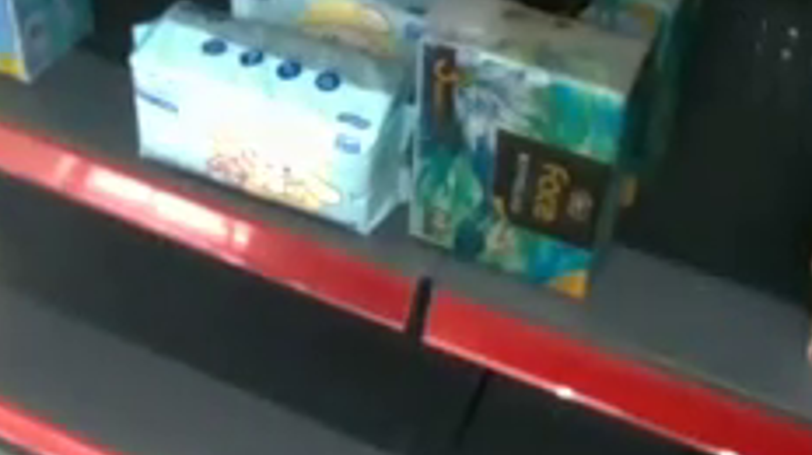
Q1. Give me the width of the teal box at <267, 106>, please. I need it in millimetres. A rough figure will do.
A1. 130 mm

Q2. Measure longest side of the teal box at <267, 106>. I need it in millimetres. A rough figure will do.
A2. 222 mm

